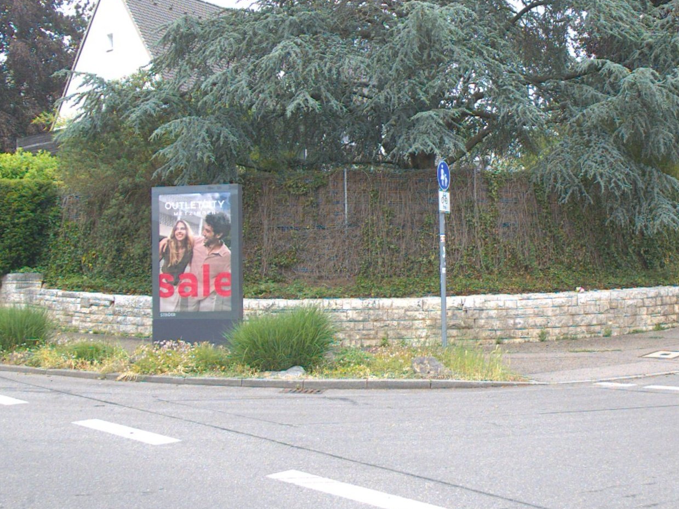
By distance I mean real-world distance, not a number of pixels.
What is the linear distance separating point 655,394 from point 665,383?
1.27 metres

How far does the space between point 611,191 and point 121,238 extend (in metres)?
9.93

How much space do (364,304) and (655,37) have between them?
8059 mm

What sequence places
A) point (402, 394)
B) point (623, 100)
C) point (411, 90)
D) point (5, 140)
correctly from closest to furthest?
point (402, 394), point (411, 90), point (623, 100), point (5, 140)

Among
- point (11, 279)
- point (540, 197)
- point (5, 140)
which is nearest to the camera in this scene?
point (540, 197)

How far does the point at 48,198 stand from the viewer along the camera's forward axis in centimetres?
1973

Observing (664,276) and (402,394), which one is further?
(664,276)

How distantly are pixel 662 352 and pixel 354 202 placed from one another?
639 cm

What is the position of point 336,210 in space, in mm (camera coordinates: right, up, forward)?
(-61, 819, 17172)

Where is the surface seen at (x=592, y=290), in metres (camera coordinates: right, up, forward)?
(4.87, -0.66, 16.72)

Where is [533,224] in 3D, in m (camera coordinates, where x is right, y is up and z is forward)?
(3.85, 0.56, 17.33)

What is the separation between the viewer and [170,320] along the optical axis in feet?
44.9

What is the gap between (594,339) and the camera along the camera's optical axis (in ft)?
53.2

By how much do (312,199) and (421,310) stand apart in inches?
124

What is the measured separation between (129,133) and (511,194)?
739 centimetres

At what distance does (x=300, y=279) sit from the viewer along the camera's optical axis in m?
17.1

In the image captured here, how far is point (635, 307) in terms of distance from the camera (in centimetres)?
1684

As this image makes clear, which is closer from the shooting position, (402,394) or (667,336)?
(402,394)

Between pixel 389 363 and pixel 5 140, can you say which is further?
pixel 5 140

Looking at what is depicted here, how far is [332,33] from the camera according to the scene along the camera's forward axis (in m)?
16.2

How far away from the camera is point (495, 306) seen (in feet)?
52.4

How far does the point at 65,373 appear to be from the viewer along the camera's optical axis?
479 inches

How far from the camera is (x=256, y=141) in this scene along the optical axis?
18057 mm
